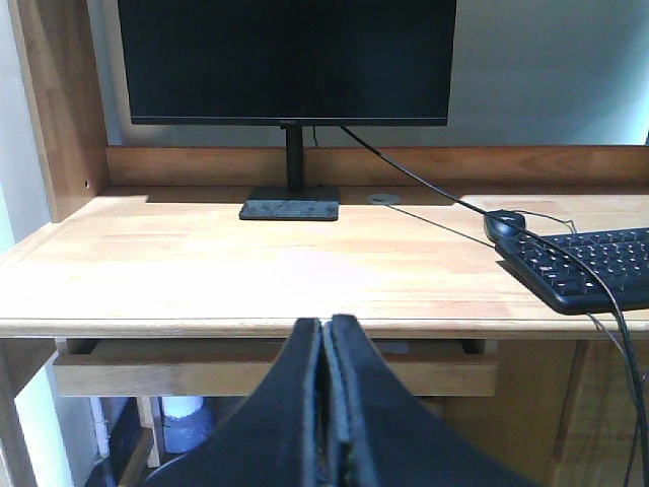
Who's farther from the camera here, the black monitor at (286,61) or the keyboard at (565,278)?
black monitor
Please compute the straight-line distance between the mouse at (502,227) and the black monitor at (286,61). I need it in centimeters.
43.1
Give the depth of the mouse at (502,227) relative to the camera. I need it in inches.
30.0
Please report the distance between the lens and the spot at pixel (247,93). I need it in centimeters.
84.0
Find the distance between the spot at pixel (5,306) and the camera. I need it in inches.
23.4
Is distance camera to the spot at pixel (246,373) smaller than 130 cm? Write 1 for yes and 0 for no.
1
